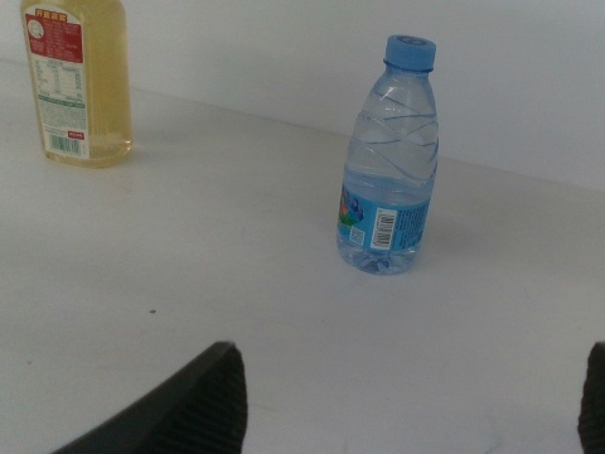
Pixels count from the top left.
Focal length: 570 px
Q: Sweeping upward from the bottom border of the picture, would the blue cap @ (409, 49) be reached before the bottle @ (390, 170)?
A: no
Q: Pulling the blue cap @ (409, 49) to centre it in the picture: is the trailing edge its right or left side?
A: right
